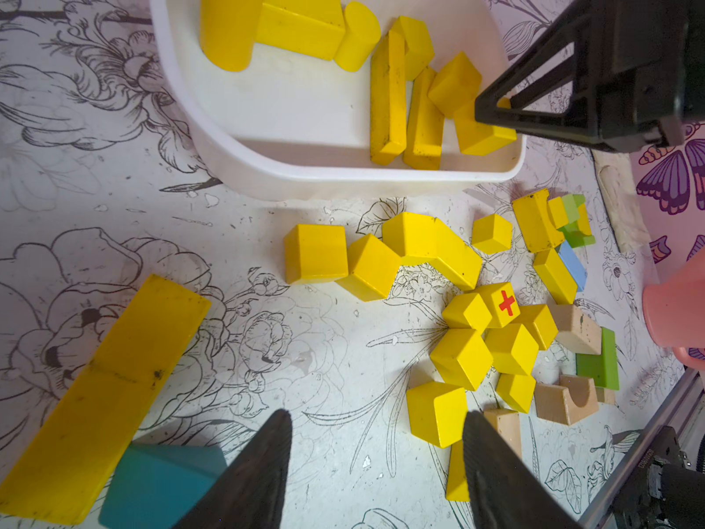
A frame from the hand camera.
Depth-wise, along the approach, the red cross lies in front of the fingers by 0.144 meters.
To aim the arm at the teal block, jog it 0.092 meters to the left and 0.048 meters down.
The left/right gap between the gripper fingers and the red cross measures 0.105 meters to the right.
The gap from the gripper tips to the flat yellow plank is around 0.120 meters.
